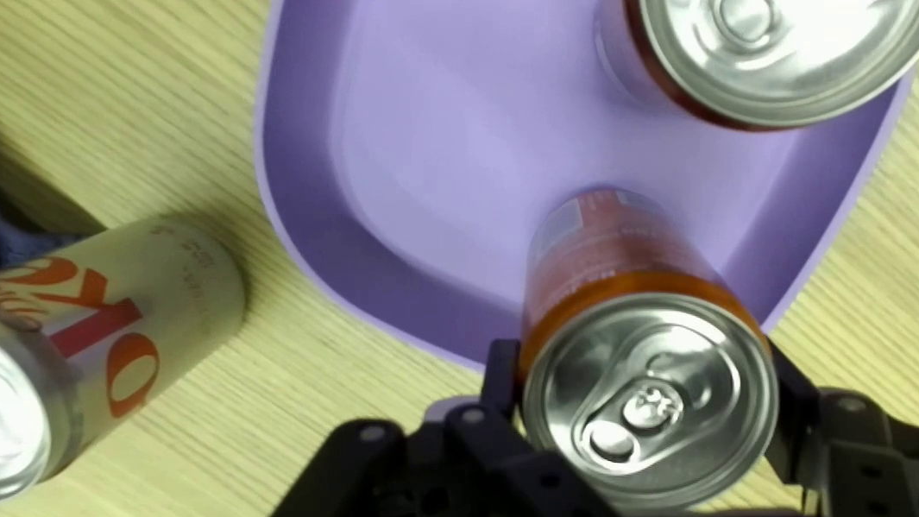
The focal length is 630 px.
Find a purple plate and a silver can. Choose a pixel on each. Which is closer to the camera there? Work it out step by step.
Purple plate: pixel (437, 155), depth ≈ 22.1 cm
Silver can: pixel (169, 294), depth ≈ 19.8 cm
Depths: 19.8 < 22.1
Closer to the camera: silver can
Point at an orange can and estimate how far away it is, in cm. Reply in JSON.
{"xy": [645, 344], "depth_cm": 12.8}
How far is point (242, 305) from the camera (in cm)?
23.9
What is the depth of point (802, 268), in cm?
20.1
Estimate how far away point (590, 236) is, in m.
0.169
